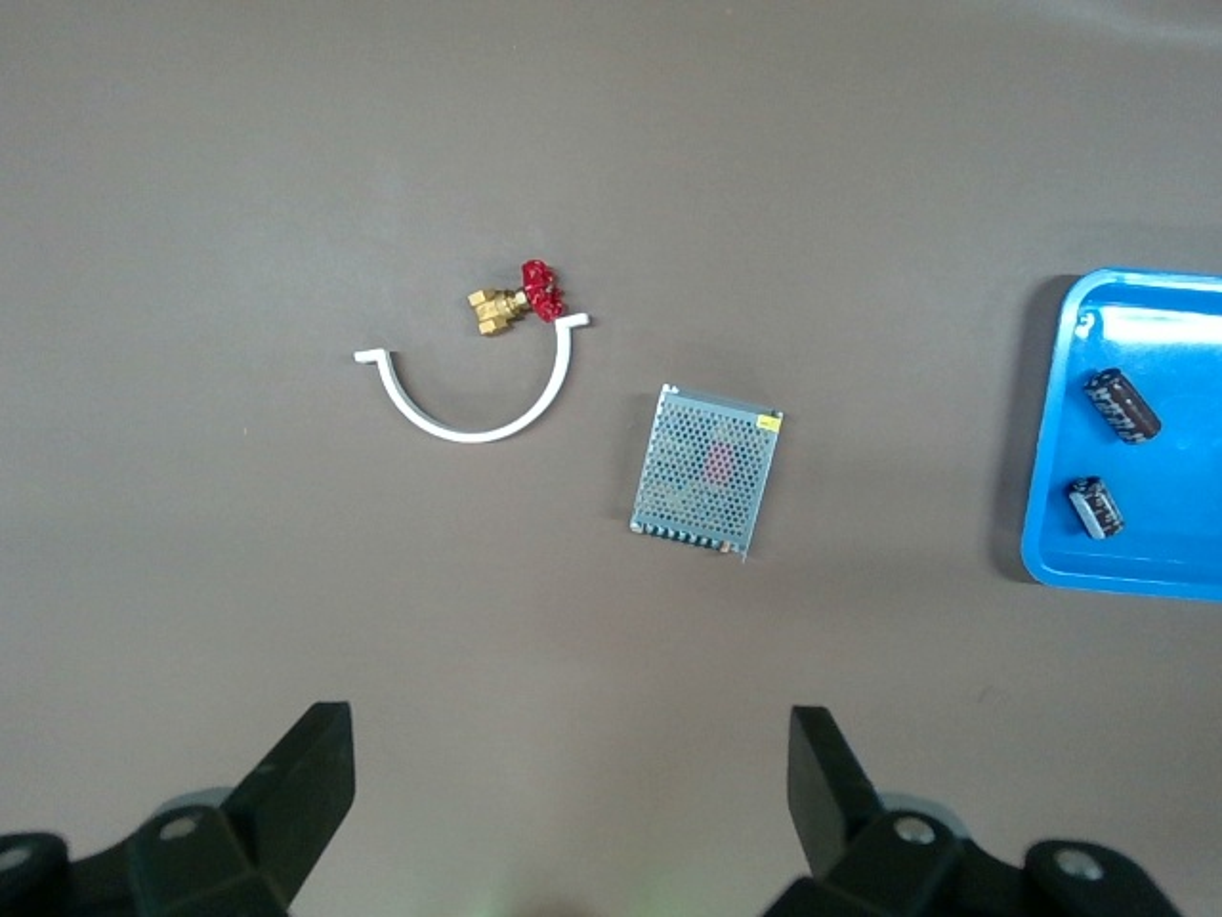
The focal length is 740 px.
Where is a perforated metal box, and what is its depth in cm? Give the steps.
Location: (711, 449)
Opposite edges: (689, 542), (723, 397)
Size in the image = √((723 - 689)² + (542 - 397)²) = 149 px
Real size ≈ 12.5 cm
Depth = focal length · real size / size in the image = 740 · 12.5 / 149 = 62.1 cm
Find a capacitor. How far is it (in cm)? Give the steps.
Location: (1117, 400)
Opposite edges: (1097, 373), (1147, 440)
Size in the image = √((1147 - 1097)² + (440 - 373)²) = 84 px
Real size ≈ 6.9 cm
Depth = focal length · real size / size in the image = 740 · 6.9 / 84 = 60.8 cm
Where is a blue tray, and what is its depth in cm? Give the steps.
Location: (1148, 323)
Opposite edges: (1121, 270), (1121, 591)
Size in the image = 591 - 270 = 321 px
Real size ≈ 26.5 cm
Depth = focal length · real size / size in the image = 740 · 26.5 / 321 = 61.1 cm
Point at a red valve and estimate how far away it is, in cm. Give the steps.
Location: (545, 297)
Opposite edges: (529, 260), (555, 318)
Size in the image = √((555 - 529)² + (318 - 260)²) = 64 px
Real size ≈ 5.0 cm
Depth = focal length · real size / size in the image = 740 · 5.0 / 64 = 57.8 cm
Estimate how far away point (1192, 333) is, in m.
0.615
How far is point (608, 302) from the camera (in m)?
0.629
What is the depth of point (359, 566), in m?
0.669
